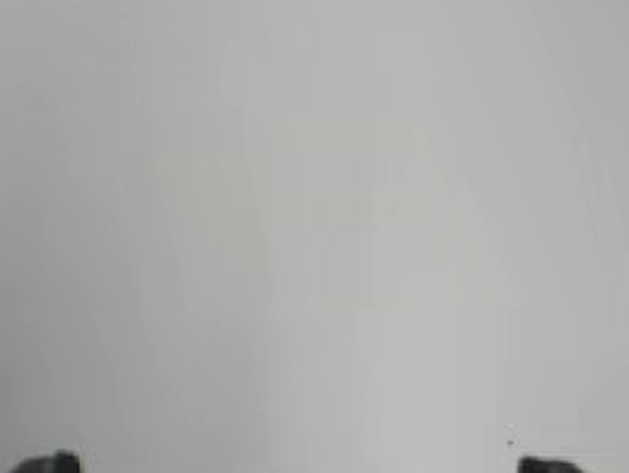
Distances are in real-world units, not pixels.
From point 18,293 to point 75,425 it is 1.6 in.
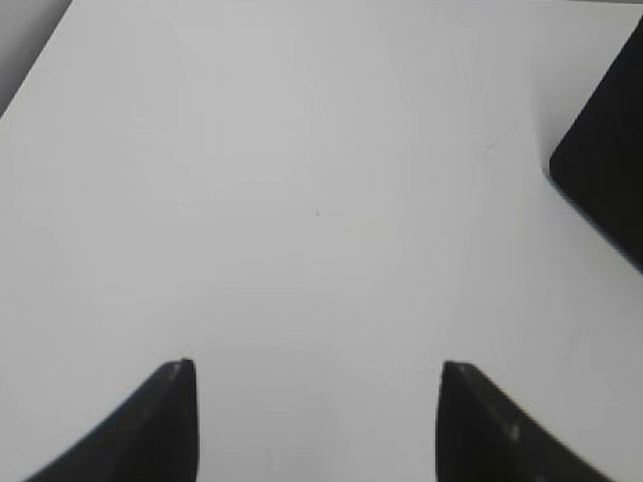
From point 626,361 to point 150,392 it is 14.2 in.
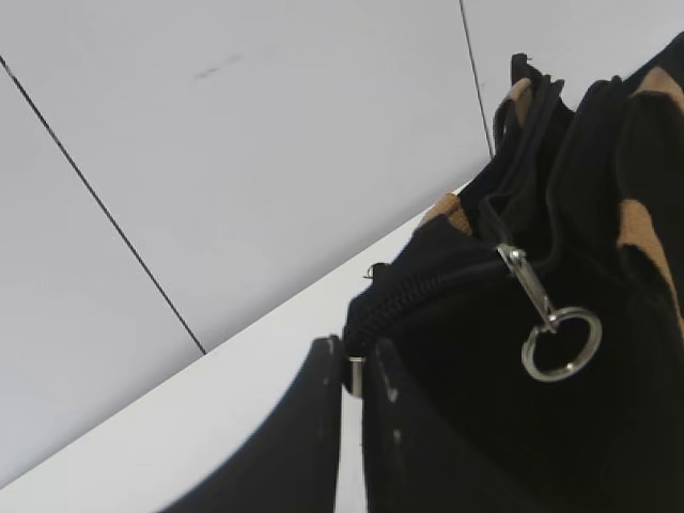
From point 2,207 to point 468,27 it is 16.9 in.
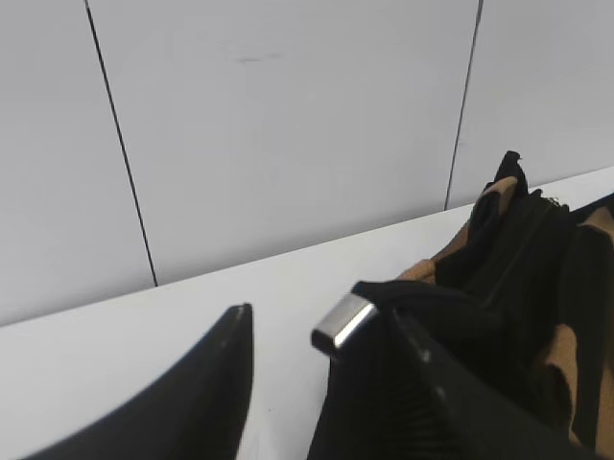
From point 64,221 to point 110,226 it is 1.5 in.
